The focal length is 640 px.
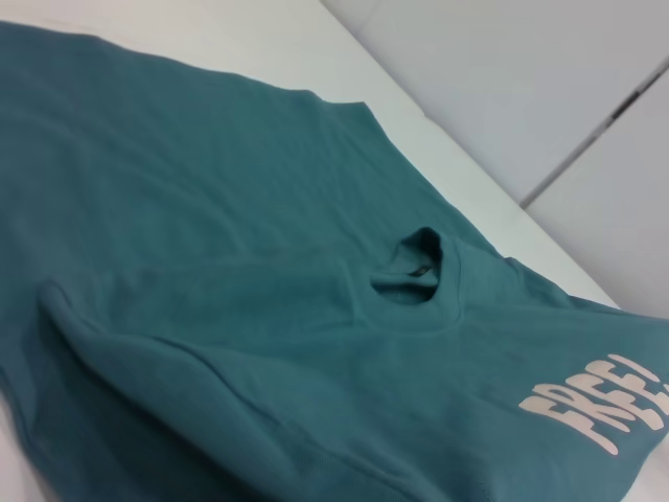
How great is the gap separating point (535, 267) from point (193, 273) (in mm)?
498

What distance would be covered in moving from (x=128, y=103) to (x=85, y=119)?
0.048 metres

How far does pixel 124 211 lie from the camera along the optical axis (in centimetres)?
33.4

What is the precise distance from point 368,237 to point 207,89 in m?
0.172

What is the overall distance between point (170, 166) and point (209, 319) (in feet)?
0.398

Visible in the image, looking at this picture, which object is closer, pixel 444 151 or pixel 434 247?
pixel 434 247

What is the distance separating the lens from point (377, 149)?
2.118ft

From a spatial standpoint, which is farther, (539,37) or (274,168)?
(539,37)

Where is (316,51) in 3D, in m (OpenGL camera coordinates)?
(-0.014, 0.257, -0.806)

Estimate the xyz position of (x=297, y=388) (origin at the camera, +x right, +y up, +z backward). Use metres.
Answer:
(-0.015, -0.065, -0.308)

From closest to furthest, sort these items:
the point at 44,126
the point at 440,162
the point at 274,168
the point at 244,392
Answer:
the point at 244,392, the point at 44,126, the point at 274,168, the point at 440,162

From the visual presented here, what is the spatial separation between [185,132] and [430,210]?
0.892 ft

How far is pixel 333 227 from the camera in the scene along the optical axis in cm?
46.7

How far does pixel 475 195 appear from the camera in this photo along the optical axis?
790mm

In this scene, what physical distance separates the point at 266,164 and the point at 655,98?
55.7cm

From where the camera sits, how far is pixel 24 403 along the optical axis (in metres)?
0.239

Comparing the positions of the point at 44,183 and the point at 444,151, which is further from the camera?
the point at 444,151

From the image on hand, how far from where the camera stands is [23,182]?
0.304 meters

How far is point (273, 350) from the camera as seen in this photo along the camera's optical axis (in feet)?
1.070

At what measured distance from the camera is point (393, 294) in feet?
1.469

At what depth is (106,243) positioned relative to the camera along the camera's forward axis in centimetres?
30.9

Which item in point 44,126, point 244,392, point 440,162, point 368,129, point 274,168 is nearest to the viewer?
point 244,392

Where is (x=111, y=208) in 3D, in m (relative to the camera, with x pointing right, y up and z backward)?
(-0.111, 0.024, -0.329)
